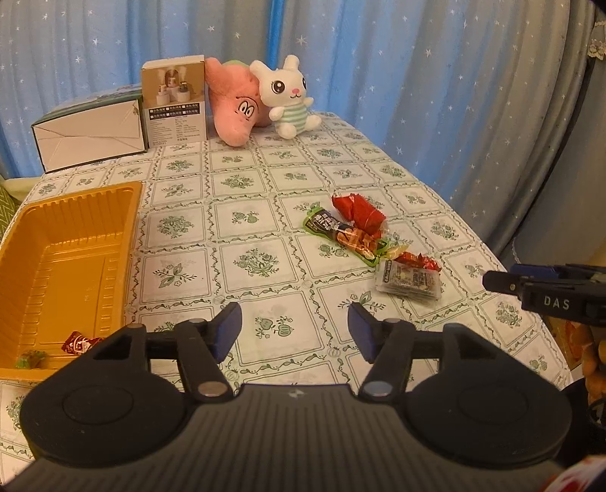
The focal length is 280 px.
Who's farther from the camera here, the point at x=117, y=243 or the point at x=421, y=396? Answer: That's the point at x=117, y=243.
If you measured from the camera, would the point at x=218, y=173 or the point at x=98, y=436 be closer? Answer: The point at x=98, y=436 is nearer.
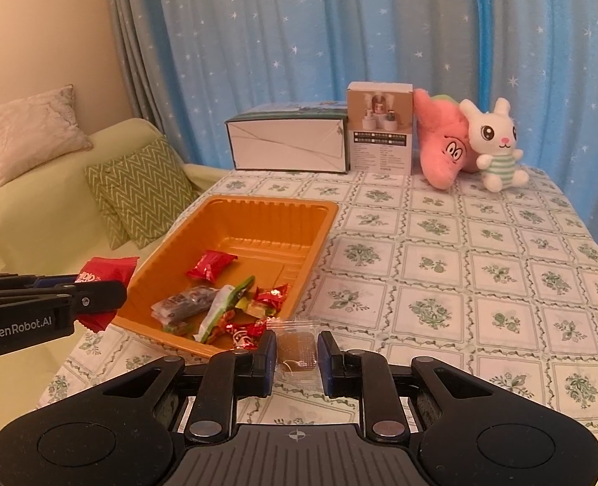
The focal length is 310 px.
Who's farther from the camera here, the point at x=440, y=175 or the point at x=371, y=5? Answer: That's the point at x=371, y=5.
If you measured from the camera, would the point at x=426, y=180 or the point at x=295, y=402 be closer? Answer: The point at x=295, y=402 is nearer.
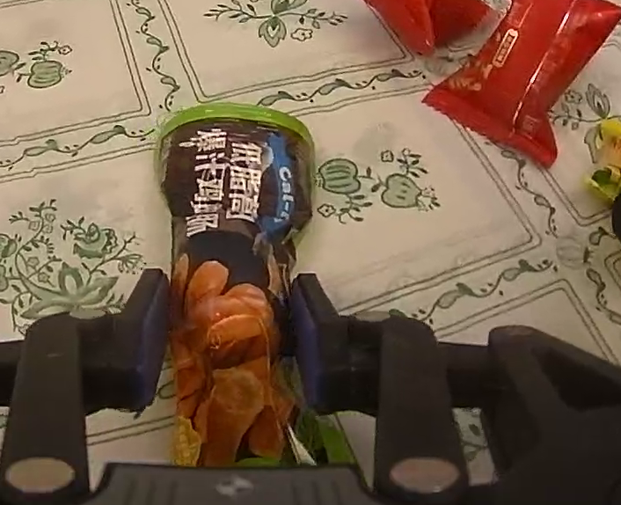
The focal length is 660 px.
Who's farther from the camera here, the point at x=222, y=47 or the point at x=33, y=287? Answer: That's the point at x=222, y=47.
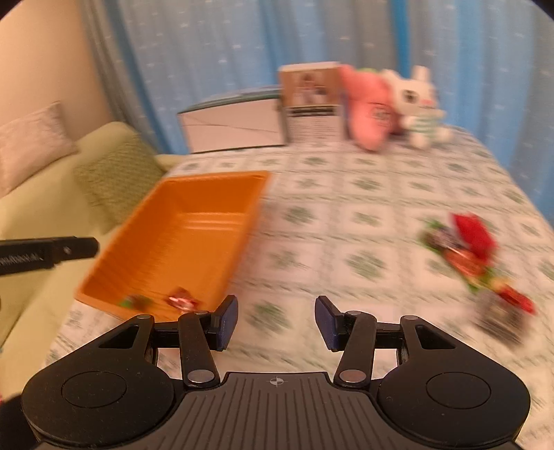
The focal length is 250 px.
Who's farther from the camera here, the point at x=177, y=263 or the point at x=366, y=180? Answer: That's the point at x=366, y=180.
